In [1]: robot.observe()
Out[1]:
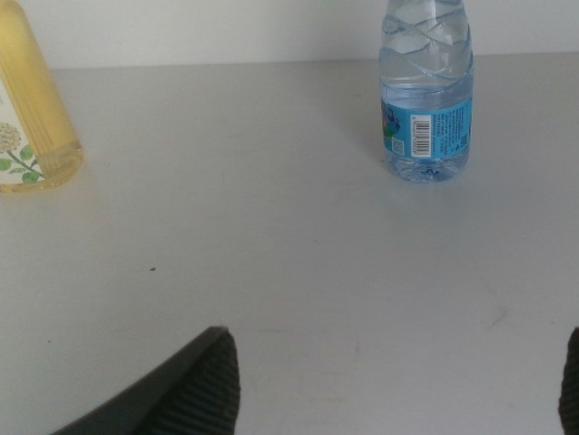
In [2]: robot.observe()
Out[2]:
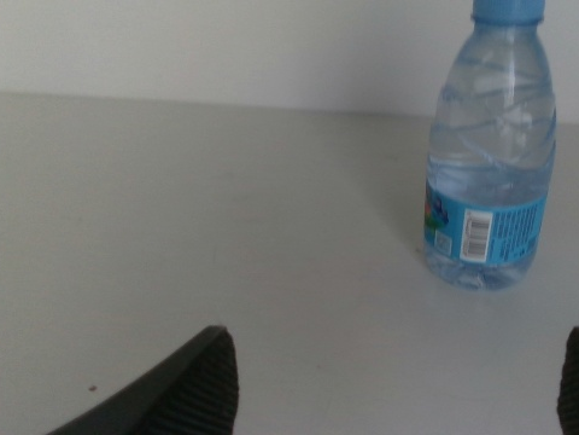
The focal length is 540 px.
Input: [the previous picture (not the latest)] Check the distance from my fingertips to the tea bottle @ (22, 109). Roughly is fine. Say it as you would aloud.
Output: thirty-nine centimetres
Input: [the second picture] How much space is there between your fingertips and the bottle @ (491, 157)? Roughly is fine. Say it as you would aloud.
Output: eighteen centimetres
